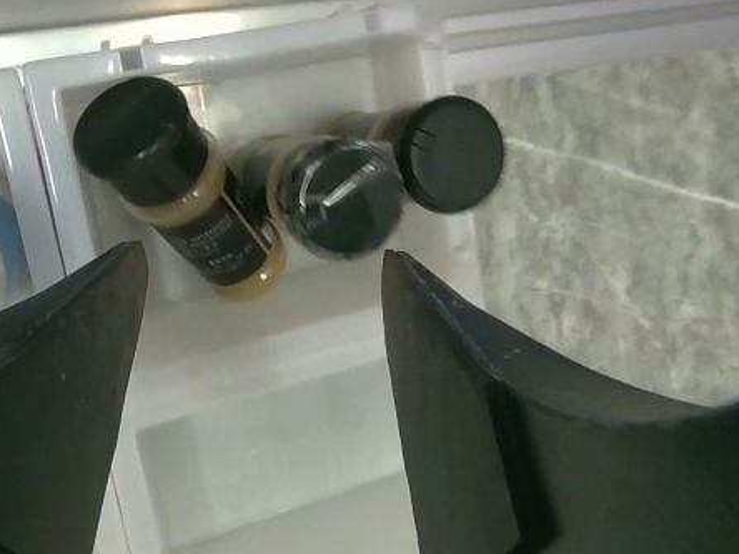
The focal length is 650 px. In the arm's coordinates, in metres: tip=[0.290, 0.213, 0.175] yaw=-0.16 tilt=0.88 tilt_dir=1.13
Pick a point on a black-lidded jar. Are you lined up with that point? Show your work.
Black-lidded jar: at (137, 135)
Where the gripper would land if it went straight down: (201, 226)
Error right in the image ~ -0.023 m
Error up in the image ~ 0.031 m
Image right, in the arm's axes = (cos(yaw), sin(yaw)) = (cos(-0.16), sin(-0.16)) = (0.987, -0.159)
Image up, in the arm's axes = (-sin(yaw), cos(yaw)) = (0.159, 0.987)
Move = error right * image right + error up * image up = -0.023 * (0.987, -0.159) + 0.031 * (0.159, 0.987) = (-0.018, 0.034) m
Target = tip + move = (0.290, 0.213) + (-0.018, 0.034) = (0.272, 0.247) m
Length of the move = sqrt((-0.018)**2 + 0.034**2) = 0.038 m
Lined up (within 0.02 m)? 0.038 >= 0.02, so no
